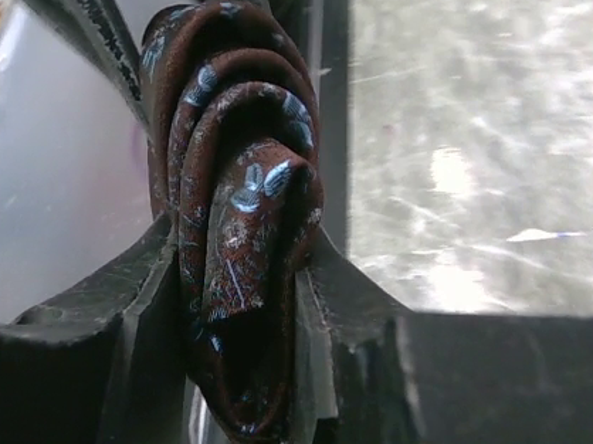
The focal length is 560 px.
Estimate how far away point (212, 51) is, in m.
0.109
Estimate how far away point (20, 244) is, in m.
0.584
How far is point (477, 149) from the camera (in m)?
0.362
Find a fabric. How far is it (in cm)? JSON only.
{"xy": [230, 104], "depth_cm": 10.1}
